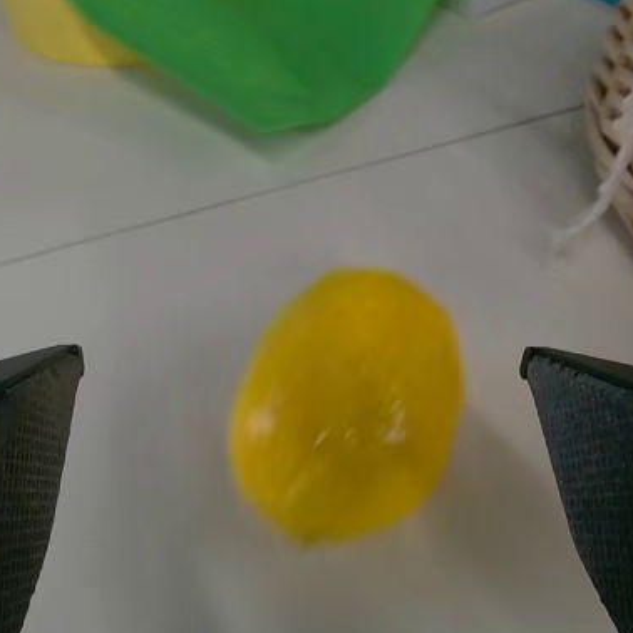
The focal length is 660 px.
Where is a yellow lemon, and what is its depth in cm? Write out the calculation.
Location: (350, 394)
Edges: (287, 534), (411, 285)
Size in the image = sqrt((411 - 287)^2 + (534 - 285)^2) = 278 px
Real size: about 6.8 cm
Depth = focal length * real size / size in the image = 660 * 6.8 / 278 = 16.1 cm
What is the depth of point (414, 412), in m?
0.150
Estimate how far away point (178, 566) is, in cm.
16.2
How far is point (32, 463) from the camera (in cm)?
8.1
